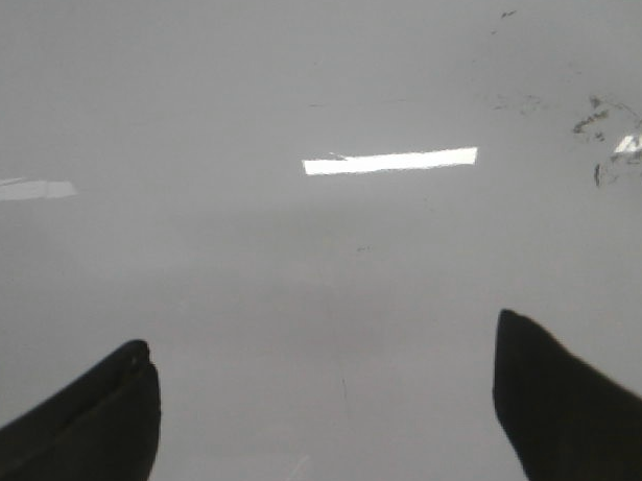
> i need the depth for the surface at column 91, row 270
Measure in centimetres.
36.9cm
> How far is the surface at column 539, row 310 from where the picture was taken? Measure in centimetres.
35.1cm
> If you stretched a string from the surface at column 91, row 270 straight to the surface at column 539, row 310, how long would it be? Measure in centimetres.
31.3cm
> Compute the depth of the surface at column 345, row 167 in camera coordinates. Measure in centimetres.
34.7cm
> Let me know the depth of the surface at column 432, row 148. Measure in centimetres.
34.3cm
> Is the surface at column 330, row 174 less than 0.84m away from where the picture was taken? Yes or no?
yes
